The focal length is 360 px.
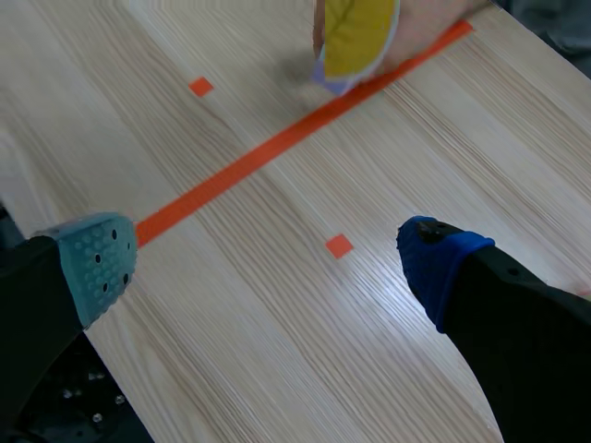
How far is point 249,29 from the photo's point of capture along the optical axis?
1.356ft

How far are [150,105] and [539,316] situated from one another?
380 mm

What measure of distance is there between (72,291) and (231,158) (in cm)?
27.6

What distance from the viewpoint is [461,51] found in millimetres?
437

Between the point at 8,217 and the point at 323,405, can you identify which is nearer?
the point at 323,405

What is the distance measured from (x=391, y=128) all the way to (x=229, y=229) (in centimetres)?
20.2

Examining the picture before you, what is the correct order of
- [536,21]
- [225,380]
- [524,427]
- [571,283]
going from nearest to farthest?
[524,427] < [225,380] < [571,283] < [536,21]

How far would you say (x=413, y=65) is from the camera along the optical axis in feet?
1.380

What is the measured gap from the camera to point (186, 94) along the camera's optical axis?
0.373 metres

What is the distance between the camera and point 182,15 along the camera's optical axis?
16.13 inches

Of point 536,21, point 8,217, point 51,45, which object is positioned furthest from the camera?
point 536,21

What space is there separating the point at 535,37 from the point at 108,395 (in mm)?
703

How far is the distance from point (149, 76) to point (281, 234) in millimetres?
221

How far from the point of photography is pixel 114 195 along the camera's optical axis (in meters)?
0.326

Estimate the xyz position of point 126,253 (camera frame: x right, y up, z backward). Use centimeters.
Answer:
(-5.3, -1.0, -10.9)

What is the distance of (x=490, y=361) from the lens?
83 mm

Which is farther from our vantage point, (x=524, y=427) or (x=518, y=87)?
(x=518, y=87)

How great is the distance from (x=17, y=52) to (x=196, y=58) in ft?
0.592

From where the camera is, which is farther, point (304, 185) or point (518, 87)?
point (518, 87)

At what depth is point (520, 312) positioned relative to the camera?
0.073 meters

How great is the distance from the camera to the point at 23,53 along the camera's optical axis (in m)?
0.368

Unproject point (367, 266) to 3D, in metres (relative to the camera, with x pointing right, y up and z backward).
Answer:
(0.060, -0.042, -0.328)

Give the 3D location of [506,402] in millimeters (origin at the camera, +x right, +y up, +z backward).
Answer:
(45, -40, -78)
